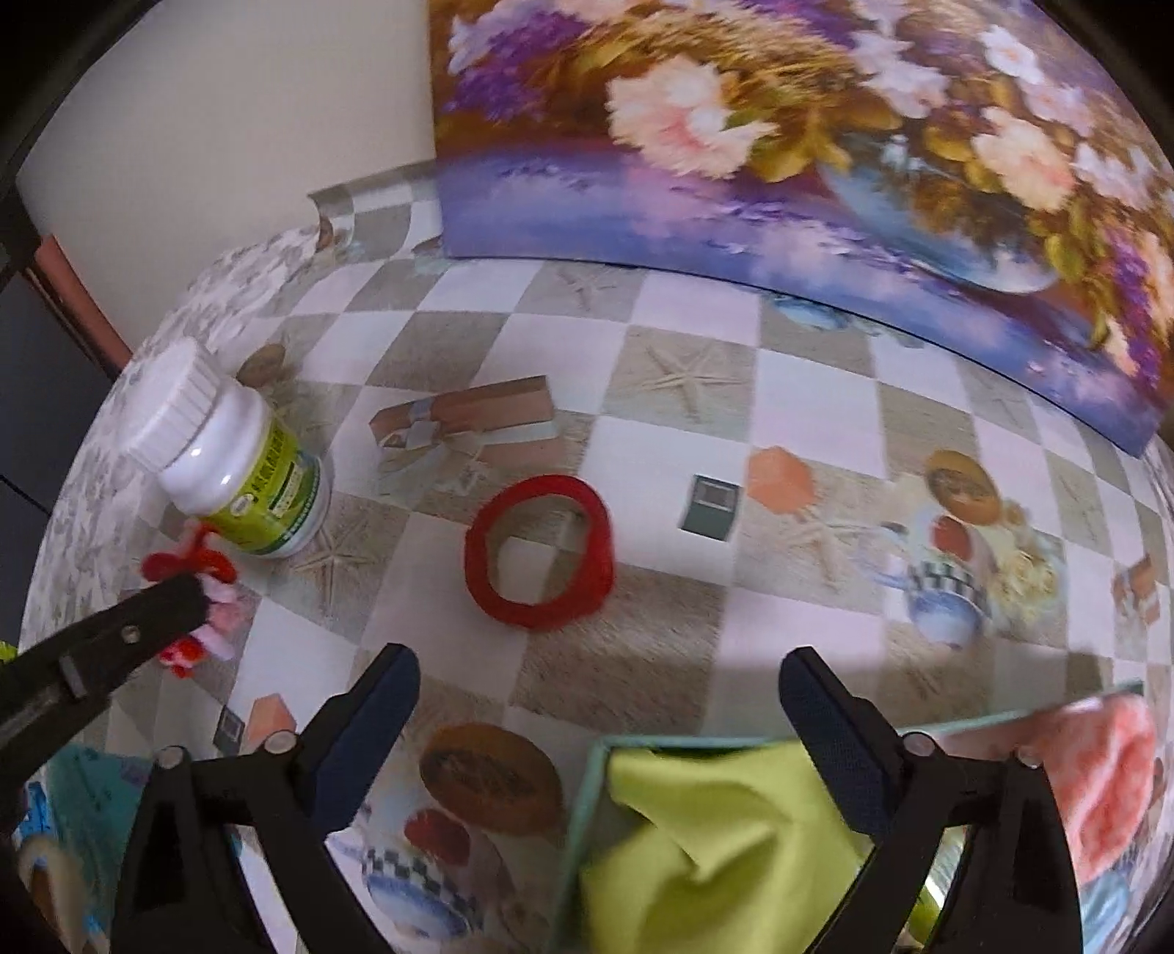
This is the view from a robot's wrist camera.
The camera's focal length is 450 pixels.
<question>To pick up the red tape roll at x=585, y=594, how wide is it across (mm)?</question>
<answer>~53 mm</answer>
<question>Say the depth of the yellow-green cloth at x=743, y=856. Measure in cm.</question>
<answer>~10.1 cm</answer>
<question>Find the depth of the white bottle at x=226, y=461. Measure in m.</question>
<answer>~0.120 m</answer>
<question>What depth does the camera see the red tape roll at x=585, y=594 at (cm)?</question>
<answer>~14.7 cm</answer>
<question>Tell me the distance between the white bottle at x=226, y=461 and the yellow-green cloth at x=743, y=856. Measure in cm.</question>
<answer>~21.4 cm</answer>
